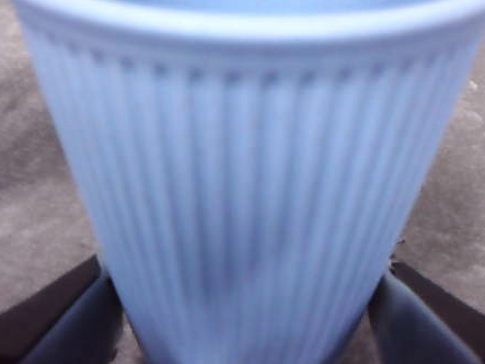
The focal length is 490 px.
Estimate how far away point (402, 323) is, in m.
0.11
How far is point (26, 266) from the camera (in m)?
0.16
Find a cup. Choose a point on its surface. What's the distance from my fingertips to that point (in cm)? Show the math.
Where the fingertips would meet: pixel (246, 258), depth ≈ 13.4 cm
Cup: pixel (250, 154), depth ≈ 6.0 cm
Forward = object depth - fingertip depth = 6.0 - 13.4 = -7.4 cm
Right of the fingertips ≈ 0.0 cm
Down from the fingertips ≈ -2.7 cm
Straight-line distance = √(forward² + right² + down²) = √((-7.4)² + 0.0² + (-2.7)²) = 7.9 cm
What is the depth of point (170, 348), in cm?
9.9
